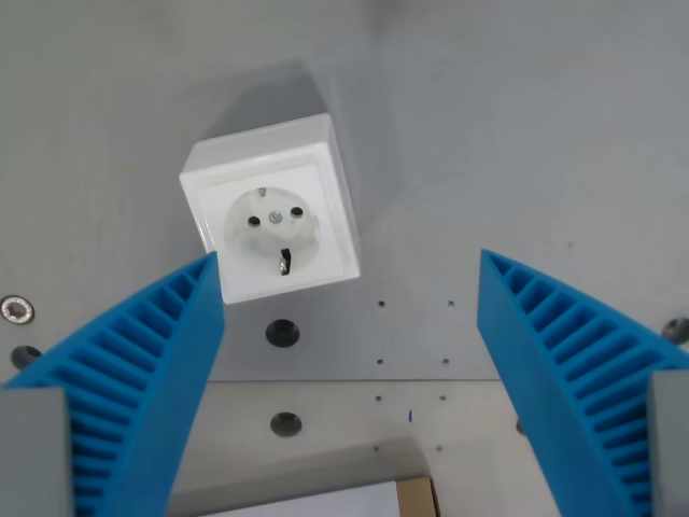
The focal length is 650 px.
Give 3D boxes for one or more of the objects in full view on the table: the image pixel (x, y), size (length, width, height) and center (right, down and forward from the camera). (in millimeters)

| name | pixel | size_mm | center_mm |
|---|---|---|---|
| white power socket | [273, 205] | [63, 61, 50] | [-29, -24, 287] |

